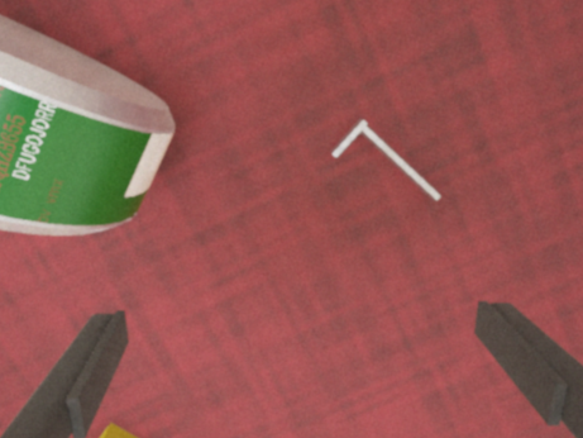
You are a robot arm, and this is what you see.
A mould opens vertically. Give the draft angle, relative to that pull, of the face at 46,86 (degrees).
37
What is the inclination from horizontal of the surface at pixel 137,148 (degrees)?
67
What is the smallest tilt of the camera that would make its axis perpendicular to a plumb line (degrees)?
75
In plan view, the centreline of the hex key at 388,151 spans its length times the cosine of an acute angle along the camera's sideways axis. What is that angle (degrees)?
42
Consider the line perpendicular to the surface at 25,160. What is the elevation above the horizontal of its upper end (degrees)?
59
